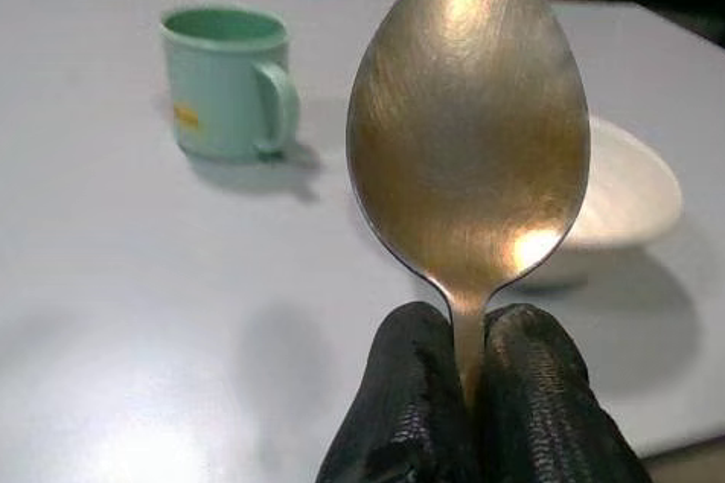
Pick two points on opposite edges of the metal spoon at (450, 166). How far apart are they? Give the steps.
Actual size ≈ 4.8 cm
Opposite edges: (368, 220), (580, 82)
Size in pixels = √((580 − 368)² + (220 − 82)²) = 253 px
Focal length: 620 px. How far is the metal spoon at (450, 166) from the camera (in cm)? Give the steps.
Distance from the camera = focal length × actual size ÷ size in pixels = 620 × 4.8 ÷ 253 = 11.8 cm
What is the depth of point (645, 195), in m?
0.337
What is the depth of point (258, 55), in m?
0.374
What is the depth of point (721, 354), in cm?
32.8
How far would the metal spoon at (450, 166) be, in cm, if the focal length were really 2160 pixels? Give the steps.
Distance from the camera = focal length × actual size ÷ size in pixels = 2160 × 4.8 ÷ 253 = 41.0 cm
